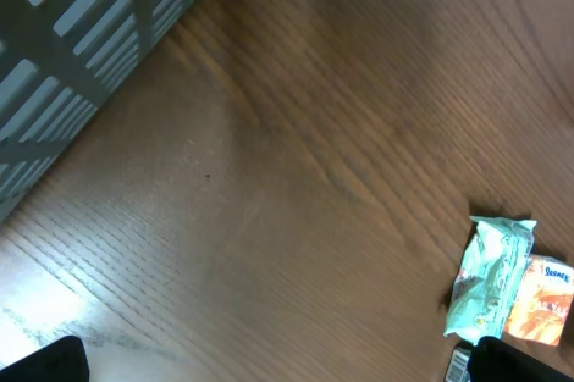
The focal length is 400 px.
If this photo were printed on thin paper and viewed from the back against a light, which side would the teal packet near (489, 280) be on, left or right?
A. right
B. left
B

Which way does the teal packet near (489, 280) travel if it's shoved inward, toward the photo's middle, right or left?
A. right
B. left
B

